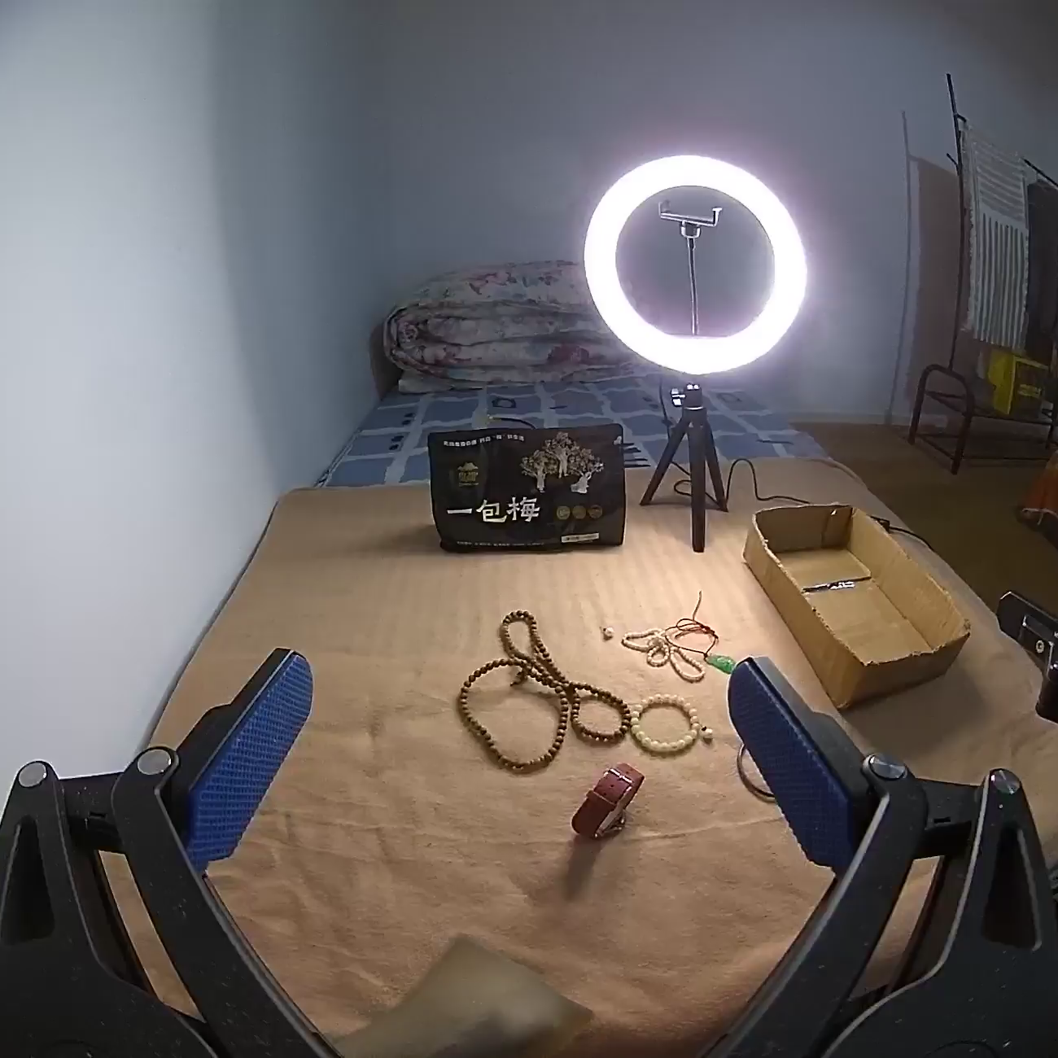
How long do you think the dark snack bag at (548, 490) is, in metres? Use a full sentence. The length of the dark snack bag at (548, 490) is about 0.235 metres.
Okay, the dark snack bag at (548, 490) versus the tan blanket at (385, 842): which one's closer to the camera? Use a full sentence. When the dark snack bag at (548, 490) and the tan blanket at (385, 842) are compared by distance to the camera, the closer is the tan blanket.
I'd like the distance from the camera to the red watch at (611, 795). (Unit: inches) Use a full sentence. In this image, the depth of the red watch at (611, 795) is roughly 11.1 inches.
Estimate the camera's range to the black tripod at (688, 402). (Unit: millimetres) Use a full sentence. The distance between the lens and the black tripod at (688, 402) is 587 millimetres.
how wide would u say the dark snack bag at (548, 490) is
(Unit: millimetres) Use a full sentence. The physical width of the dark snack bag at (548, 490) comes out to 146 millimetres.
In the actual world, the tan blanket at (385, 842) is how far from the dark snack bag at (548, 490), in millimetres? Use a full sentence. A straight line from the tan blanket at (385, 842) to the dark snack bag at (548, 490) would be 429 millimetres long.
